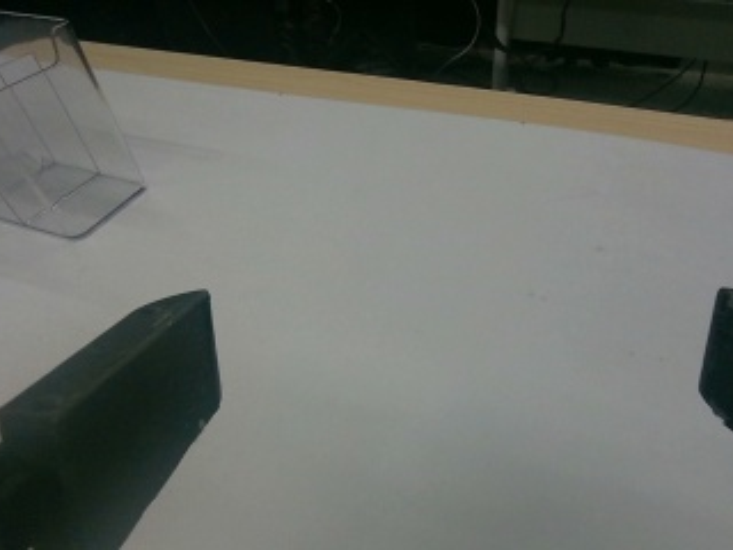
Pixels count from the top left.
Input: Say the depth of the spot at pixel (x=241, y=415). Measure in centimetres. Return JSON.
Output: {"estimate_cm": 20}
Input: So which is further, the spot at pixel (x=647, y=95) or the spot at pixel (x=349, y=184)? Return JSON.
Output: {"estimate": "spot at pixel (x=647, y=95)"}
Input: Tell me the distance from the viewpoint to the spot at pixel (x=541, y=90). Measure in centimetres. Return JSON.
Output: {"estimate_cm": 170}
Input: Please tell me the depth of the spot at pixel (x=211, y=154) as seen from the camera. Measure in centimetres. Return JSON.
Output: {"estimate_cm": 35}
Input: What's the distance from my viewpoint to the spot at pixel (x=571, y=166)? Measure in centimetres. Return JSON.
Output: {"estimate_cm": 30}
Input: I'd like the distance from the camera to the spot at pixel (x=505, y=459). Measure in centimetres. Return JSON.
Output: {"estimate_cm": 18}
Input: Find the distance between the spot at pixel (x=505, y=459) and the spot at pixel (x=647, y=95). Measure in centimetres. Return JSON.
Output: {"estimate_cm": 183}
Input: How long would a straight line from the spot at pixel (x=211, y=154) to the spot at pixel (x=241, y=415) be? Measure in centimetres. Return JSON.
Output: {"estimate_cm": 21}
